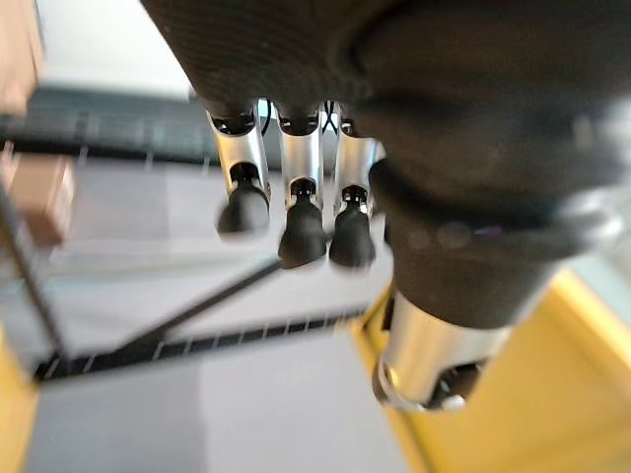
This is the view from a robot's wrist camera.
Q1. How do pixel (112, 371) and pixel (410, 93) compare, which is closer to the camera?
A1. In the comparison between pixel (112, 371) and pixel (410, 93), the closer to the camera is pixel (410, 93).

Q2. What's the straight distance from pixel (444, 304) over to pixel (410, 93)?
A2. From pixel (444, 304) to pixel (410, 93) it is 0.043 metres.

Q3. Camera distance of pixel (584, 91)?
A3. Measured from the camera, pixel (584, 91) is 0.042 metres away.

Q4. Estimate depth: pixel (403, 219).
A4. The z-distance from the camera to pixel (403, 219) is 0.063 metres.

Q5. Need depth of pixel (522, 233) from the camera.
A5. Pixel (522, 233) appears at a camera distance of 0.053 metres.

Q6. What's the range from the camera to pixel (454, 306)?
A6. The camera sees pixel (454, 306) at a depth of 0.063 metres.

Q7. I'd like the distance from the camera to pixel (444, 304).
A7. Pixel (444, 304) appears at a camera distance of 0.064 metres.

